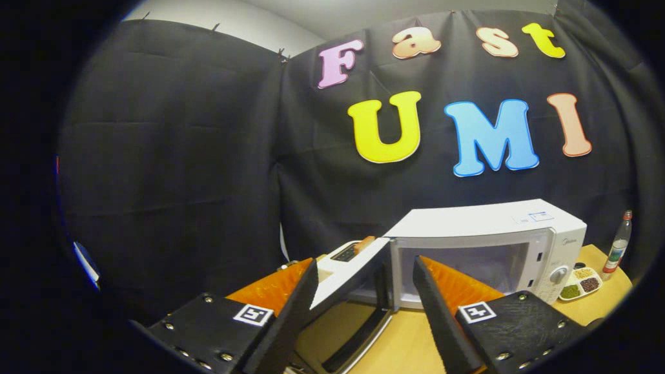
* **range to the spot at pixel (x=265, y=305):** 9 centimetres
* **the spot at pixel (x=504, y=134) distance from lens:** 51 centimetres
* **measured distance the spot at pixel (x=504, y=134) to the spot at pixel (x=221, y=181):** 111 centimetres
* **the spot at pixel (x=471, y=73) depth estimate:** 56 centimetres
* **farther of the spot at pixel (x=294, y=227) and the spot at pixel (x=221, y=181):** the spot at pixel (x=294, y=227)
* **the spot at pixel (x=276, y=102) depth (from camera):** 103 centimetres
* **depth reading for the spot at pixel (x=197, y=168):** 75 centimetres
